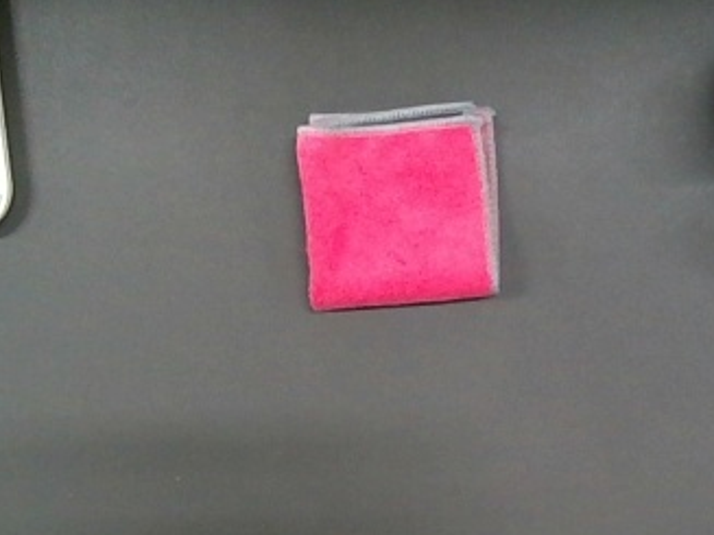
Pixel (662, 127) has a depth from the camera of 528 mm.
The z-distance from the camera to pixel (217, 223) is 576 mm.
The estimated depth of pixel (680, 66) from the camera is 524 mm.
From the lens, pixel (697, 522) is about 541 mm away.
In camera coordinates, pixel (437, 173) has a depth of 528 mm.
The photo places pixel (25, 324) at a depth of 602 mm.
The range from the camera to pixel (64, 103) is 586 mm.
